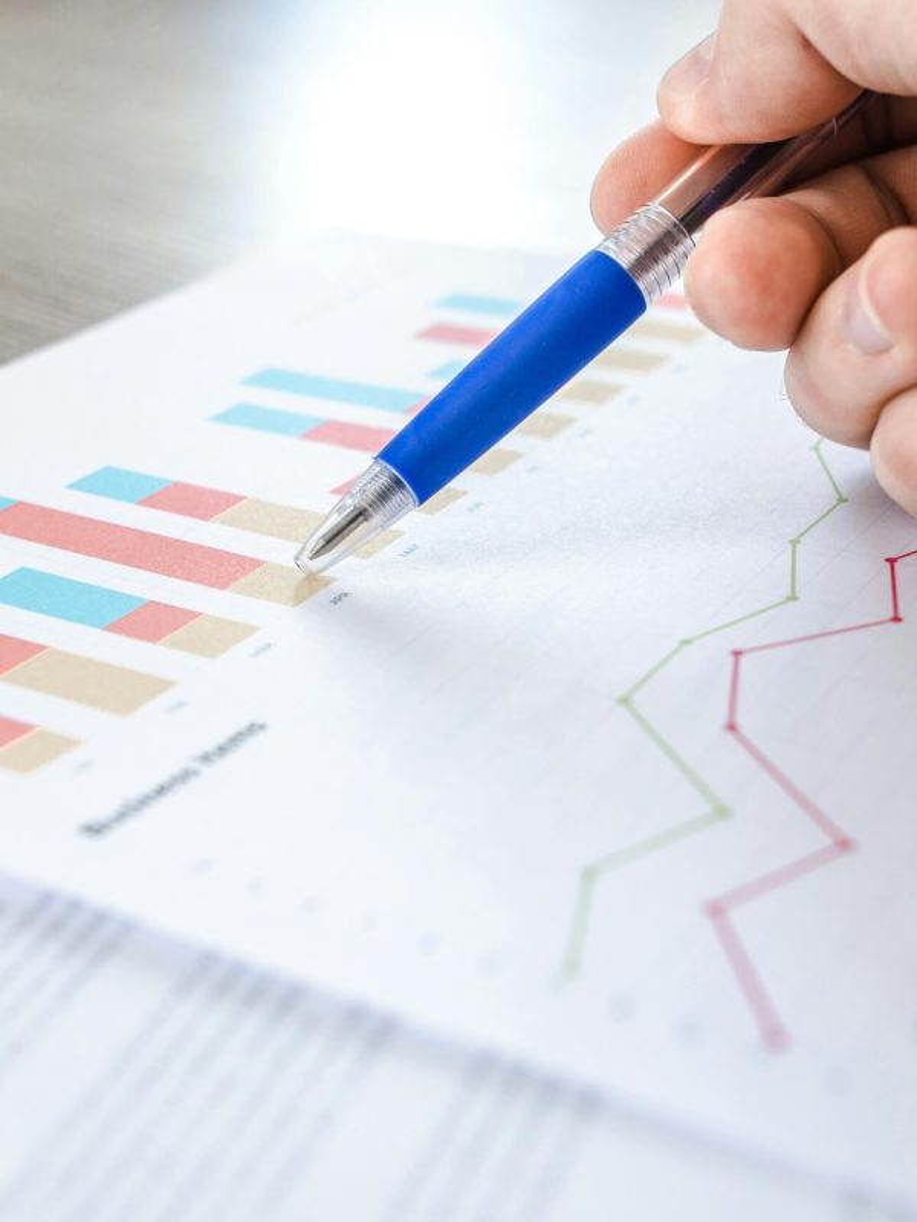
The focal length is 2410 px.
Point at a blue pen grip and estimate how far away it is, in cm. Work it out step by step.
Pixel: (517, 373)
Opposite edges: (404, 477), (627, 275)
Apparent span = √((627 − 404)² + (477 − 275)²) = 301 px
Physical span ≈ 3.9 cm
Depth = focal length × physical span / apparent span = 2410 × 3.9 / 301 = 31.2 cm
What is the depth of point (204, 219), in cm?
43.4
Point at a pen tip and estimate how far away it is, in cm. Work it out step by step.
Pixel: (356, 518)
Opposite edges: (298, 568), (401, 478)
Apparent span = √((401 − 298)² + (568 − 478)²) = 137 px
Physical span ≈ 1.7 cm
Depth = focal length × physical span / apparent span = 2410 × 1.7 / 137 = 29.9 cm
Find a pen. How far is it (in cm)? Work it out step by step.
Pixel: (557, 338)
Opposite edges: (300, 567), (873, 95)
Apparent span = √((873 − 300)² + (567 − 95)²) = 742 px
Physical span ≈ 9.6 cm
Depth = focal length × physical span / apparent span = 2410 × 9.6 / 742 = 31.2 cm
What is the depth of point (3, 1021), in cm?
23.7
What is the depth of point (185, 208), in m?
0.439
